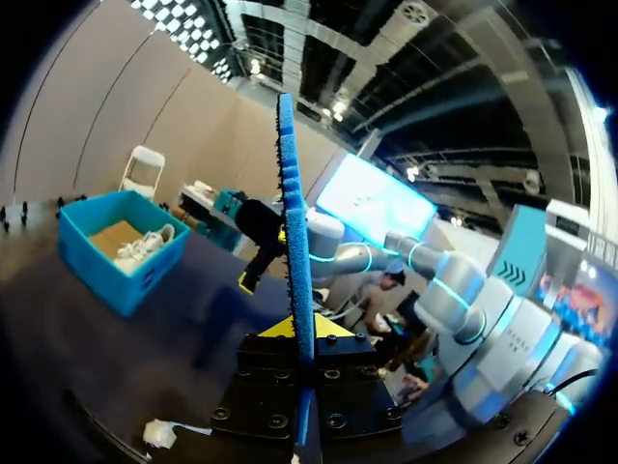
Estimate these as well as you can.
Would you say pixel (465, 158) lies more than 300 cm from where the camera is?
Yes.
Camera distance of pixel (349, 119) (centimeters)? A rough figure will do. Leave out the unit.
571
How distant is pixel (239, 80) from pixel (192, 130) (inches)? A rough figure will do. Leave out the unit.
210
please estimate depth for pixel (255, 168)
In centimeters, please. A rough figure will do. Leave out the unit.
228
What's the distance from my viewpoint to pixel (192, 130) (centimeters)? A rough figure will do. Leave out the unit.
196
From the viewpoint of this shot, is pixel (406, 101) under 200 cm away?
No.
